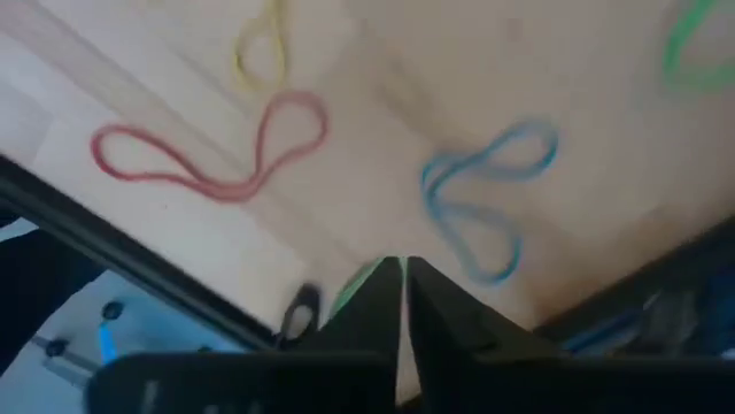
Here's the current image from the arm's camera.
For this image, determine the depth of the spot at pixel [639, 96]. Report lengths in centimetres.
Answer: 17.1
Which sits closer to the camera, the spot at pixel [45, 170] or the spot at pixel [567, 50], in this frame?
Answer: spot at pixel [567, 50]
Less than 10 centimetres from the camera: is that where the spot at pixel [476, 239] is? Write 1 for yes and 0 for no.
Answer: 0
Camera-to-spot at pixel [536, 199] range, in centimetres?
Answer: 20.0
